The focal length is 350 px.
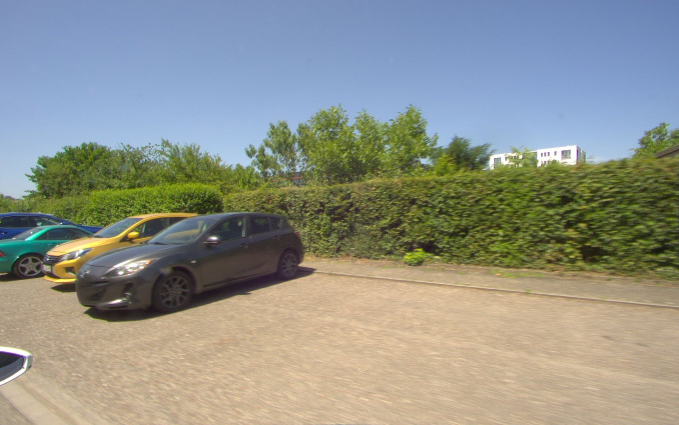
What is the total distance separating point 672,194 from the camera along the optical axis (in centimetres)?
596

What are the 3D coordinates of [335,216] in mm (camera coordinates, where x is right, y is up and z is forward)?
(-116, 61, 10015)

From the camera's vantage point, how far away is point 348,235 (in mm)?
9850

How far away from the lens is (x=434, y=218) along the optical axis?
329 inches

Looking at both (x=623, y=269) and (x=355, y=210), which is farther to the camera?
(x=355, y=210)

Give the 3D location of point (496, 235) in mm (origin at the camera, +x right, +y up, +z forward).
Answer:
(3433, -355, 7606)

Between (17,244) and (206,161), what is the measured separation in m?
12.4

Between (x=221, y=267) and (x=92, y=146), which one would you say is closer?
(x=221, y=267)

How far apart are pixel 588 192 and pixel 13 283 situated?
12535 mm

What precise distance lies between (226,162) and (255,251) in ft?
53.3

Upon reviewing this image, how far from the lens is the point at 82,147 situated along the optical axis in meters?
41.1

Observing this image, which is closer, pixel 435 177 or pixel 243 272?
pixel 243 272

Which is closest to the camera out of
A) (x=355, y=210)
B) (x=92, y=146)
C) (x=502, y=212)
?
(x=502, y=212)

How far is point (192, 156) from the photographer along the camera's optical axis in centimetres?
2085

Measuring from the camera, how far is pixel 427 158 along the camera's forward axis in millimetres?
9670

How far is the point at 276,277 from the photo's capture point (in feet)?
25.7

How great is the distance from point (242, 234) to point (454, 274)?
483 centimetres

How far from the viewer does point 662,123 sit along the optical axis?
85.6 ft

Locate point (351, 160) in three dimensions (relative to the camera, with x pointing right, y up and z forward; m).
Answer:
(0.37, 1.78, 11.04)

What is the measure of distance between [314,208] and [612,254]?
7068 mm

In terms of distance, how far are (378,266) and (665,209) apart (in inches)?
219

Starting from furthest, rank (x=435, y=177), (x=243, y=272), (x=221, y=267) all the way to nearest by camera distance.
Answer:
(x=435, y=177) → (x=243, y=272) → (x=221, y=267)

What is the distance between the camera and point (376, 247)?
928 cm
